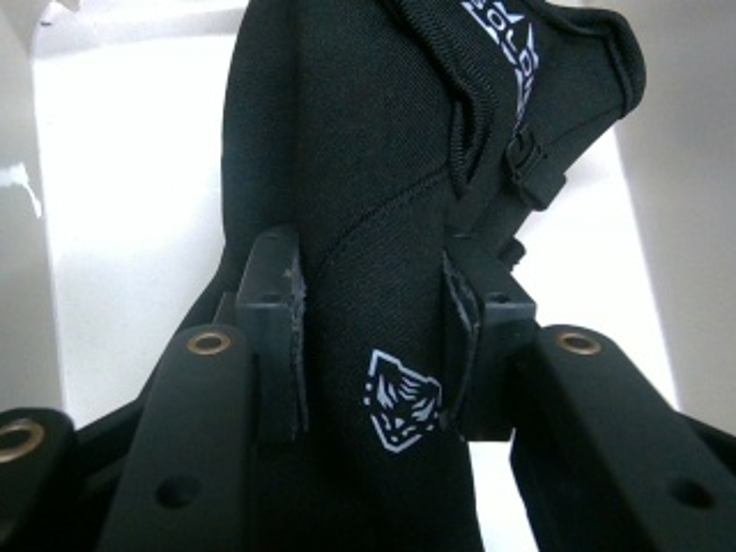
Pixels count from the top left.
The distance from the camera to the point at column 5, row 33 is 0.12 m.
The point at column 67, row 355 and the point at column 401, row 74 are 0.11 m apart.
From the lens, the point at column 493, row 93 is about 0.09 m away.
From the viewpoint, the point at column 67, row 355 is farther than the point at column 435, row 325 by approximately 0.04 m.
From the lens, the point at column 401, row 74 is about 0.09 m away.
